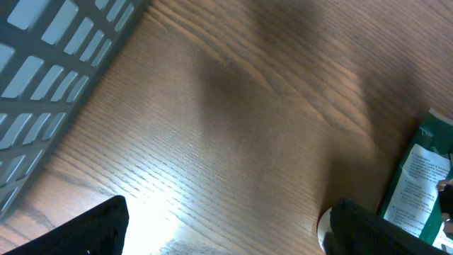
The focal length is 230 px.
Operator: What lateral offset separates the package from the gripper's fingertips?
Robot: For the package: 21 centimetres to the right.
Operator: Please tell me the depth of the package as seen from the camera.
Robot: I'd estimate 26 centimetres.
